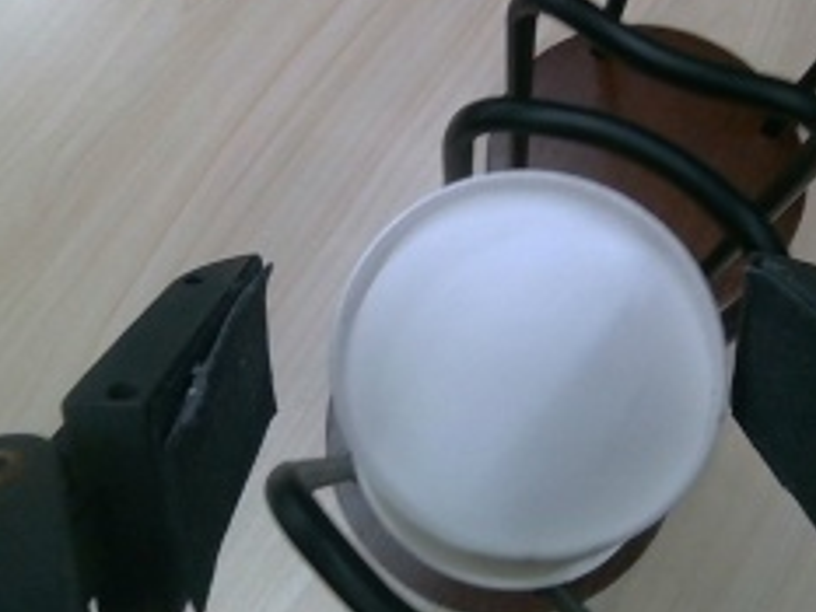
(1) The white paper cup at (530, 344) — how wide is it in reality?
Solution: I'd put it at 0.051 metres.
(2) Camera-to-white paper cup at (530, 344) range?
Solution: I'd say 0.087 metres.
